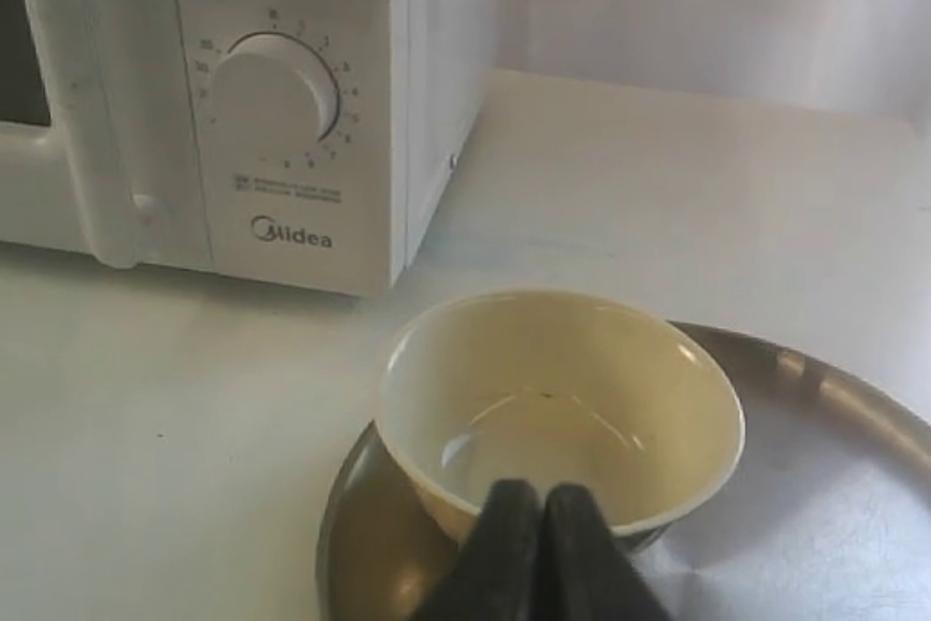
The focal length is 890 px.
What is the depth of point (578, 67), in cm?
72.8
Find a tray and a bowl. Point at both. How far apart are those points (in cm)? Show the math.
Tray: at (863, 580), depth ≈ 30.9 cm
Bowl: at (547, 387), depth ≈ 35.9 cm
Difference across the image ≈ 12.5 cm
Depth difference = 35.9 - 30.9 = 5.0 cm
Total distance = sqrt(difference across the image^2 + depth difference^2) = sqrt(12.5^2 + 5.0^2) = 13.5 cm
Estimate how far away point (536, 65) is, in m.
0.730
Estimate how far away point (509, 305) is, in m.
0.346
